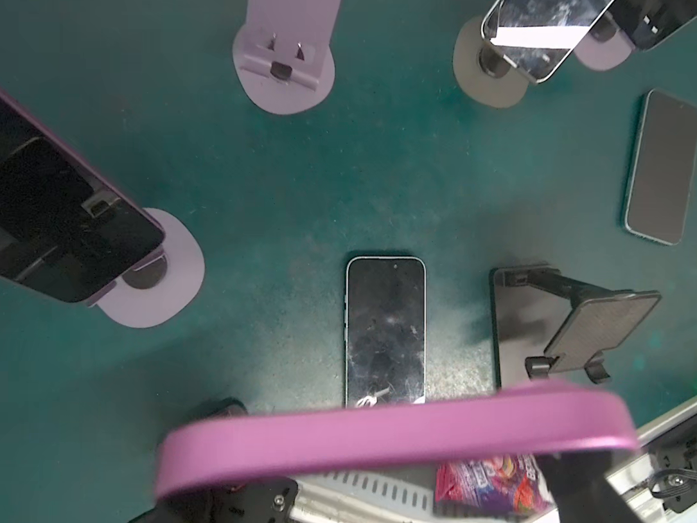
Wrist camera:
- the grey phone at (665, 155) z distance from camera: 45.9 centimeters
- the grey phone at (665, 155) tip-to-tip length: 14.9 centimeters
